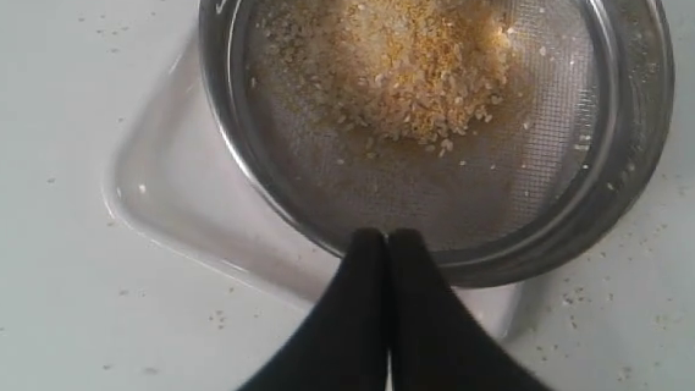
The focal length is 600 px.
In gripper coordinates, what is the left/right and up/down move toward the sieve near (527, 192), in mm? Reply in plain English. To line the gripper up with the sieve near (527, 192) in its own frame, it should move 73 millimeters to the right and 69 millimeters down.
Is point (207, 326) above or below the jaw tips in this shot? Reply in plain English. In the shot, point (207, 326) is below the jaw tips.
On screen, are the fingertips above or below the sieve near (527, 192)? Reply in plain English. In the 2D image, the fingertips are below the sieve near (527, 192).
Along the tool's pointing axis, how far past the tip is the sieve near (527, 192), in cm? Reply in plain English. Depth-wise, along the approach, the sieve near (527, 192) lies in front of the fingers by 16.5 centimeters.
